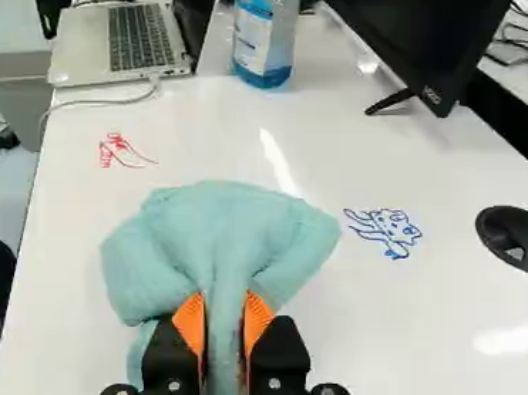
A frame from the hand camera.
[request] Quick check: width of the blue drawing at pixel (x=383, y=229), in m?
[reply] 0.065 m
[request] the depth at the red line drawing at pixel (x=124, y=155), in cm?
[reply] 42.6 cm
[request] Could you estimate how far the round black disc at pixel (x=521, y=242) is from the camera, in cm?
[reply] 33.9 cm
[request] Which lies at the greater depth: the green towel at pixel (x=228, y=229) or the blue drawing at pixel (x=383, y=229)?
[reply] the blue drawing
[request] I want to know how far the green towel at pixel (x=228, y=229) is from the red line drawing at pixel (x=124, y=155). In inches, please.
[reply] 11.6 in
